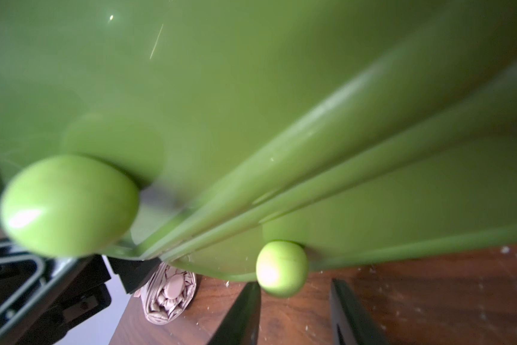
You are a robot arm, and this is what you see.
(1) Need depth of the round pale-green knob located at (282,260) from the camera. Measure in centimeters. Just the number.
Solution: 8
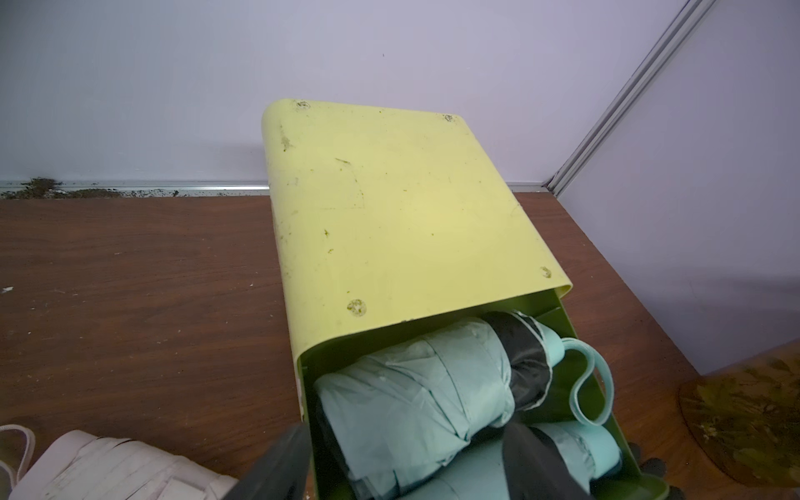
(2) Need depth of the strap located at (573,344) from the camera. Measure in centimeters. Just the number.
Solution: 20
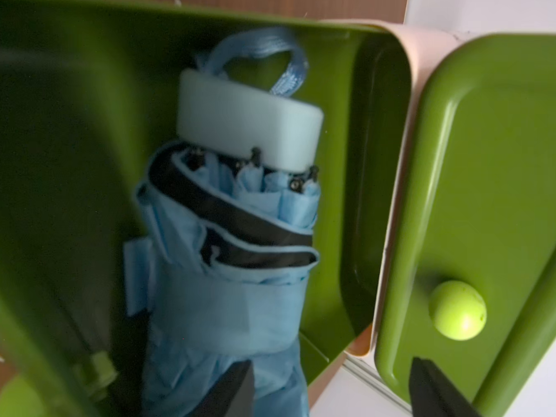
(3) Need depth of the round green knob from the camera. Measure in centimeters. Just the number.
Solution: 12
